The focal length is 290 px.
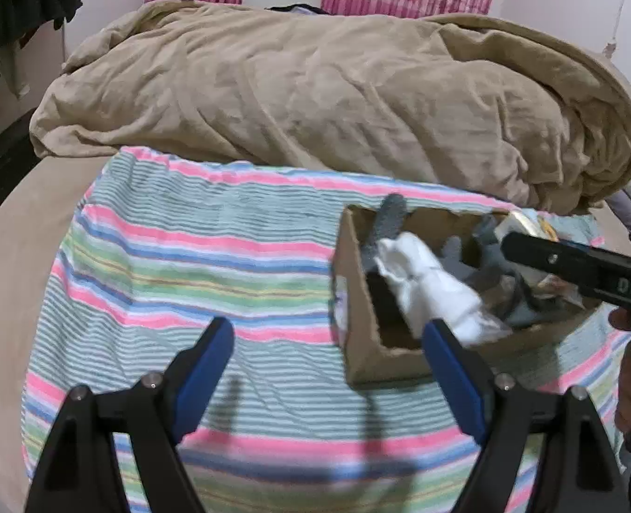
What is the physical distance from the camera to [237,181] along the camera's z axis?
11.20 inches

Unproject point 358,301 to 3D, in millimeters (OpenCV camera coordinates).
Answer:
(27, 28, 176)

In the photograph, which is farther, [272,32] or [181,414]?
[272,32]

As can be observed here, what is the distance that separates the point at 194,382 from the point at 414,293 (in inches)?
5.18

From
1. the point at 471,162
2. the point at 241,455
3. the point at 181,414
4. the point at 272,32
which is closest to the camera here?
the point at 181,414

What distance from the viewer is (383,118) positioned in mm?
321

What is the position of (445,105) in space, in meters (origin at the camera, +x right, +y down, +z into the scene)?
(0.165, -0.193, 0.304)

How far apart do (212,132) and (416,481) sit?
41.3cm

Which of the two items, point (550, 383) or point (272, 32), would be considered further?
point (272, 32)

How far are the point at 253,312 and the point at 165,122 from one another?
279mm

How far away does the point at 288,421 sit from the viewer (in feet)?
0.504

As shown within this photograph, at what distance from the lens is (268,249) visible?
260 mm

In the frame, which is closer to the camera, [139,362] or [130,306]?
[139,362]

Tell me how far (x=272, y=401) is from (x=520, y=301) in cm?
21.5

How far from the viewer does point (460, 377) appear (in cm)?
7.7

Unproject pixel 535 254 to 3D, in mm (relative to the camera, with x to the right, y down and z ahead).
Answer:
(126, 0, 129)

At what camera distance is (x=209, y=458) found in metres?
0.142

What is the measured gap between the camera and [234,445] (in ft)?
0.468

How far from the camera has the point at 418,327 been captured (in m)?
0.159

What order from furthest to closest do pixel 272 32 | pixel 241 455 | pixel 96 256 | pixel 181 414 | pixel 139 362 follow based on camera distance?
pixel 272 32 → pixel 96 256 → pixel 139 362 → pixel 241 455 → pixel 181 414

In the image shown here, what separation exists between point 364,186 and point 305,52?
26.6 cm

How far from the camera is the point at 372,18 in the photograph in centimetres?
42.1

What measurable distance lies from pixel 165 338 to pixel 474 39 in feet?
2.024
